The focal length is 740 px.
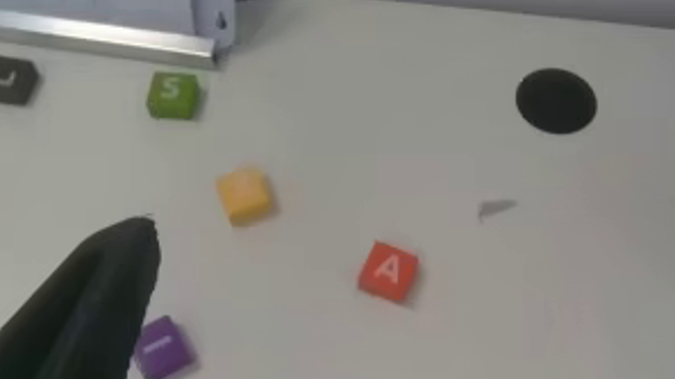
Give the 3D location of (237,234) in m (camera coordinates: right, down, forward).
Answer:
(-0.065, 0.031, 0.492)

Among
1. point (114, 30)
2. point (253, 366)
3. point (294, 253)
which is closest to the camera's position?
point (253, 366)

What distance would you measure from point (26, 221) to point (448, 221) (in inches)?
11.09

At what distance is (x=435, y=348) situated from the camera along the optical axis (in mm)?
448

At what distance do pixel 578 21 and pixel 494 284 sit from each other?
238 mm

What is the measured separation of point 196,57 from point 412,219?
199 millimetres

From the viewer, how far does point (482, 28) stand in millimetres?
581

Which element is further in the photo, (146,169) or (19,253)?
(146,169)

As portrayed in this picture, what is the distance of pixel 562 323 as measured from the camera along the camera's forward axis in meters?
0.45

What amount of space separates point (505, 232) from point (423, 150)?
0.08 meters

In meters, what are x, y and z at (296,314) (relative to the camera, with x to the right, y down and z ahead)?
(-0.025, 0.079, 0.462)

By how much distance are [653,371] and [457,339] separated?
0.12m

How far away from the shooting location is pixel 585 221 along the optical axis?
19.38 inches

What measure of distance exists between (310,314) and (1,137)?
258 mm

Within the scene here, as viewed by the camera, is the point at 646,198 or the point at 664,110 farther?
the point at 664,110

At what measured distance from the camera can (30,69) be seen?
55.1cm

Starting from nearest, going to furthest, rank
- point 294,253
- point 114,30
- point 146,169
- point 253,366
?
point 253,366, point 294,253, point 146,169, point 114,30

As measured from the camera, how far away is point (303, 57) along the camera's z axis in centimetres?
56.8

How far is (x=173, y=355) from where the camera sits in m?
0.43

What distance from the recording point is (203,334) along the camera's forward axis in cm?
45.6

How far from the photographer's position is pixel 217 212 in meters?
0.50

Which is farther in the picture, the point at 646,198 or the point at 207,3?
the point at 207,3

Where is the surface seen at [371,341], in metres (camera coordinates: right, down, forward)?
(0.022, 0.095, 0.451)
